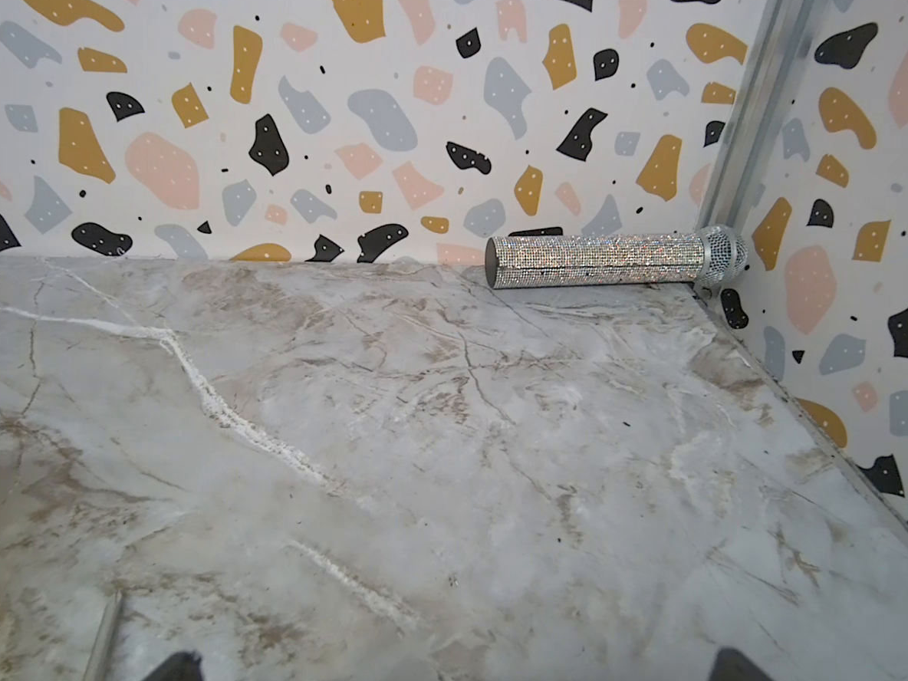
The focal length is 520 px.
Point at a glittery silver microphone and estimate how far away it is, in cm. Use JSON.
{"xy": [531, 261], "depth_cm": 40.9}
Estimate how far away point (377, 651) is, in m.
0.198
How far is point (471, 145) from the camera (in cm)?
44.6
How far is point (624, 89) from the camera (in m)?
0.431
